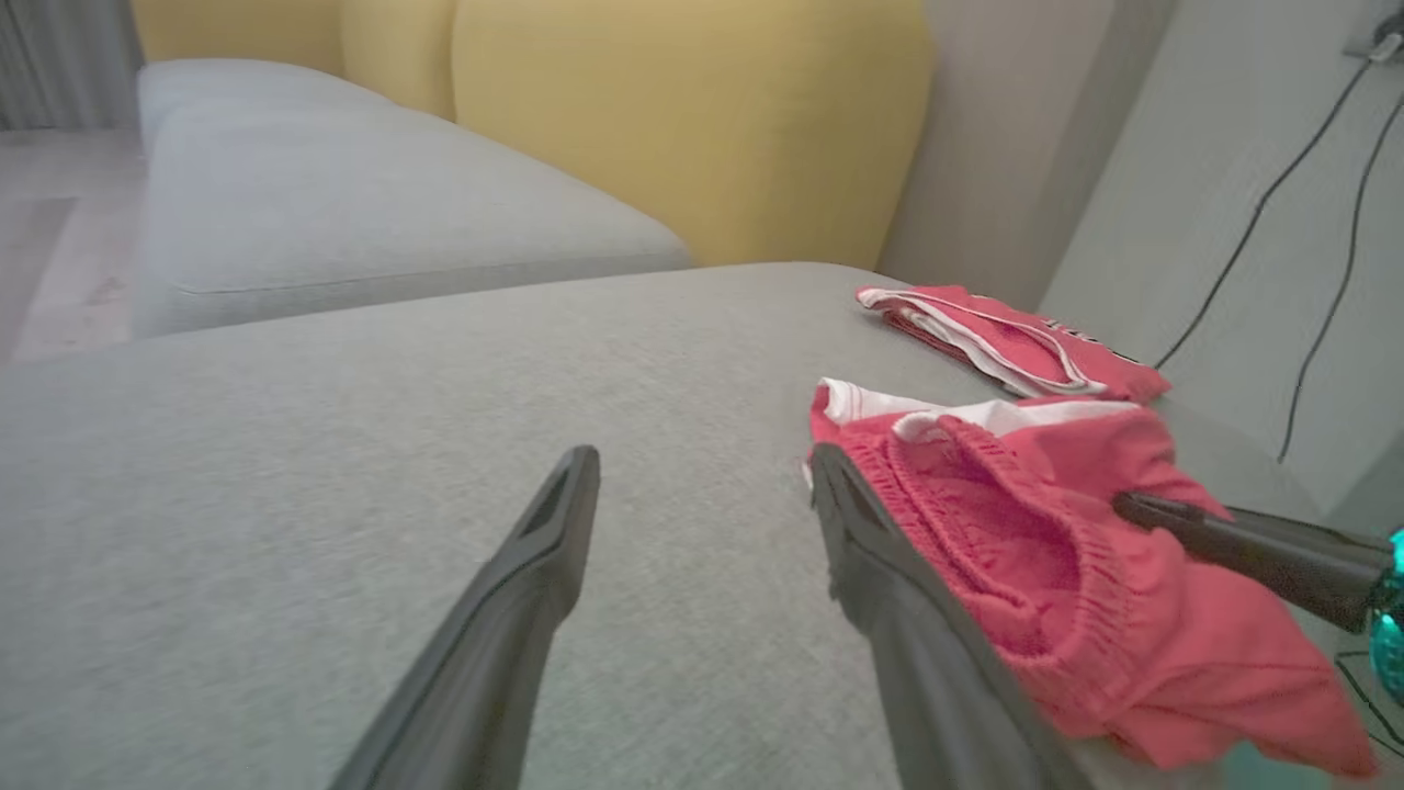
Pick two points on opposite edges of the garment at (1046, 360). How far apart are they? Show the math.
Physical size ≈ 21.8 cm
Edges: (856, 292), (1152, 399)
Size in pixels = √((1152 − 856)² + (399 − 292)²) = 315 px
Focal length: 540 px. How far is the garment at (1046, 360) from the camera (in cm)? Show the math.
Distance = focal length × physical size / size in pixels = 540 × 21.8 / 315 = 37.4 cm
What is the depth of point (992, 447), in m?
0.19
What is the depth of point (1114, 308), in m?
0.89
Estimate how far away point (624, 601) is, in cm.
16.1
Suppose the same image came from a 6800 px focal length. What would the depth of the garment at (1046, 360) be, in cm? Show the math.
Distance = focal length × physical size / size in pixels = 6800 × 21.8 / 315 = 470.6 cm
